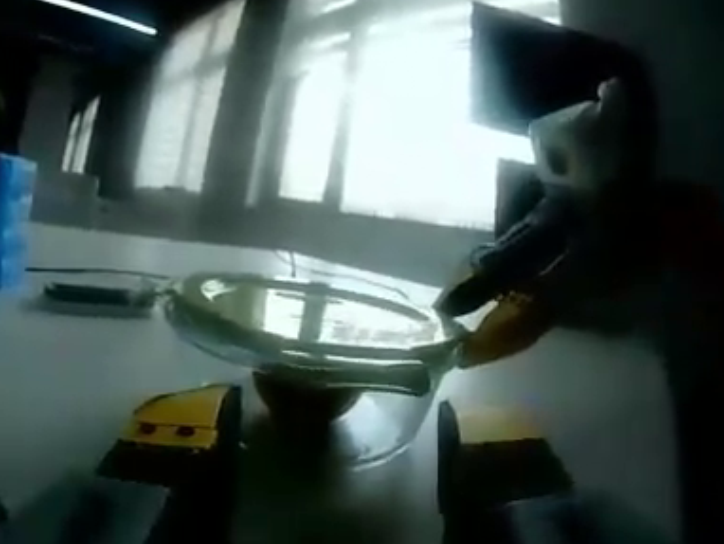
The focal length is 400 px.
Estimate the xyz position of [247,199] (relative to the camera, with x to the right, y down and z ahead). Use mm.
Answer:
(-739, -458, 2486)

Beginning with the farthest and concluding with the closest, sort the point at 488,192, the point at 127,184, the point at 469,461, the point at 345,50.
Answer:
the point at 127,184, the point at 345,50, the point at 488,192, the point at 469,461

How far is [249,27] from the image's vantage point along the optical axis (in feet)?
8.618

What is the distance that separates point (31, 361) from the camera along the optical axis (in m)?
0.189

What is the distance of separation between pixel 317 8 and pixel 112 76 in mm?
3682

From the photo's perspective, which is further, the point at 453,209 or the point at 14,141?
the point at 14,141

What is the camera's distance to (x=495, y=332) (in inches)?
8.67

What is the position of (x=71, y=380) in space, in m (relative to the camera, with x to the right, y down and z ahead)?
(-0.173, 0.071, 0.190)

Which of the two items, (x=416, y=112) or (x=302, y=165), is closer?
(x=416, y=112)

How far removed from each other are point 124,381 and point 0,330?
118mm

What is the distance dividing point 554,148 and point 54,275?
53.8 cm

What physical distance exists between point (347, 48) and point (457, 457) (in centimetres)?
230.0

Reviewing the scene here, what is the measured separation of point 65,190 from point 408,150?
144.4 centimetres

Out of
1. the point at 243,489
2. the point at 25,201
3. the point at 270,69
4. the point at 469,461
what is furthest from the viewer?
the point at 270,69

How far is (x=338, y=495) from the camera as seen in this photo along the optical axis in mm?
163

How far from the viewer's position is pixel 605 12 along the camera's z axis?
1.090 meters

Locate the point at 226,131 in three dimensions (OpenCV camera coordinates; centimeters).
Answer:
(-99.6, -102.0, 270.2)

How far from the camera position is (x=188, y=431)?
8.1cm

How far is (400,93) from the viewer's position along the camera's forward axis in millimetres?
1771

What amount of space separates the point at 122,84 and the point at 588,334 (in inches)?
230.21

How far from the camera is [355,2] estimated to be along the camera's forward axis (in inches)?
77.21

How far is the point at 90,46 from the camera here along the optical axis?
3427 mm

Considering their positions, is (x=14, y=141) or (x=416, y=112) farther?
(x=14, y=141)
